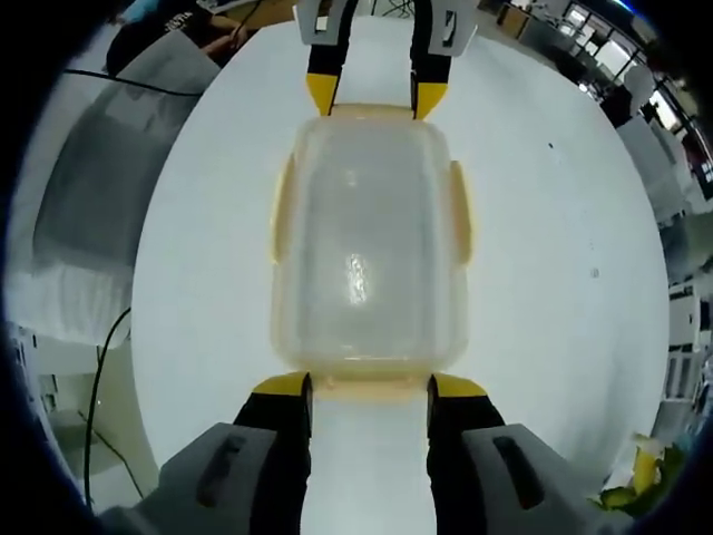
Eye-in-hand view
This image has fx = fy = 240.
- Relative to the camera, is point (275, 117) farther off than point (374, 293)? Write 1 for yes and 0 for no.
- 1
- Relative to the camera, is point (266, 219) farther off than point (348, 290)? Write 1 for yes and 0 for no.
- 1
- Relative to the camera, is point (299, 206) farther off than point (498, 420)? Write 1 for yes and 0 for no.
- 1
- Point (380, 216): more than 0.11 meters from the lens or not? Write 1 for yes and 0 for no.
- 1
